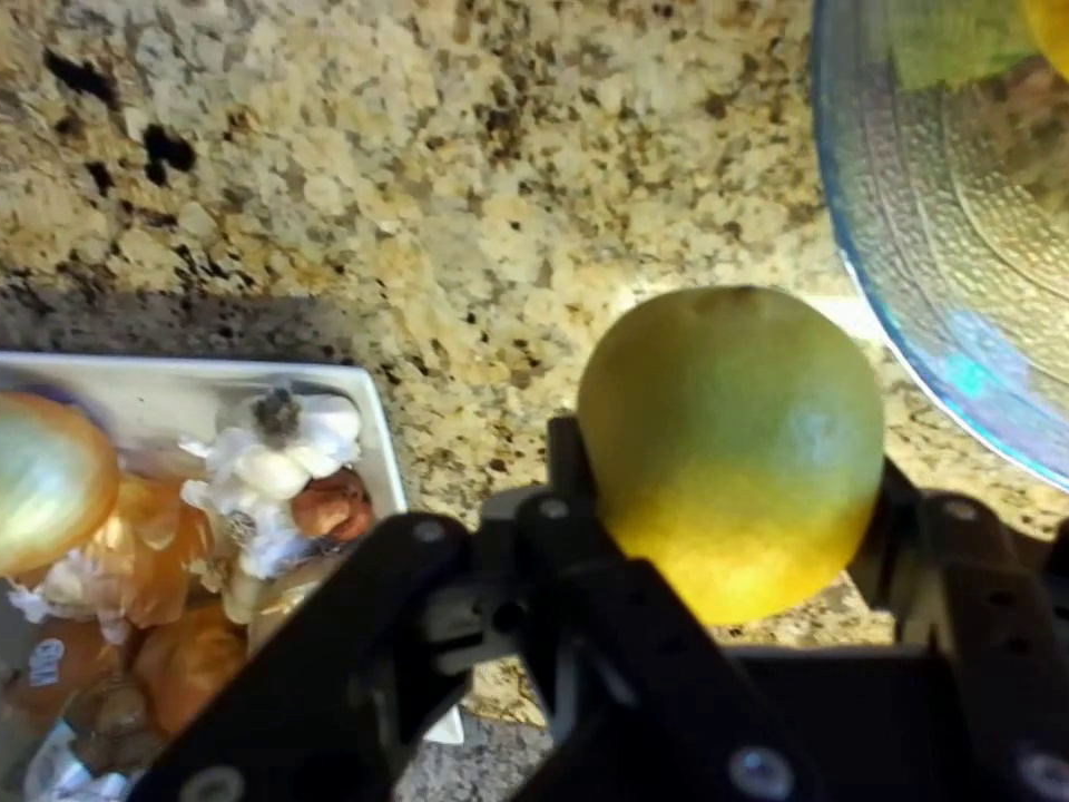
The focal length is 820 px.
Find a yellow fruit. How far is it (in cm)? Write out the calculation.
Location: (728, 393)
Edges: (700, 288), (775, 611)
Size in pixels = √((775 - 700)² + (611 - 288)²) = 332 px
Real size ≈ 5.7 cm
Distance from the camera = focal length × real size / size in pixels = 820 × 5.7 / 332 = 14.1 cm
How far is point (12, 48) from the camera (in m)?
0.329
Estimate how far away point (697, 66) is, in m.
0.282
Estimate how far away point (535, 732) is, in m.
0.521
